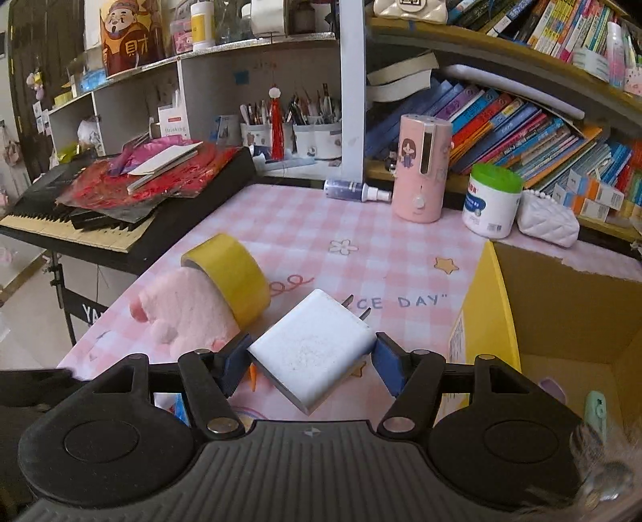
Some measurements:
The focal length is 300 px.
> Tell me the distance from the viewpoint to the surface at (308, 229). Tell me briefly.
Somewhere near 17.6 inches.
> Would you say the surface at (153, 275) or the surface at (476, 334) is farther from the camera? Tell me briefly.
The surface at (153, 275), I'd say.
> Determine whether the surface at (456, 64) is positioned farther from the camera than the surface at (257, 192).
no
> From the surface at (308, 229), how far is the surface at (554, 247)? Tell me briefly.
approx 17.2 inches
> Distance of the surface at (181, 171) from the lens? Answer in a sentence.
The depth is 19.9 inches.
> From the camera, how far is the surface at (554, 247)? Answer in a sentence.
The camera is 15.7 inches from the surface at (554, 247).
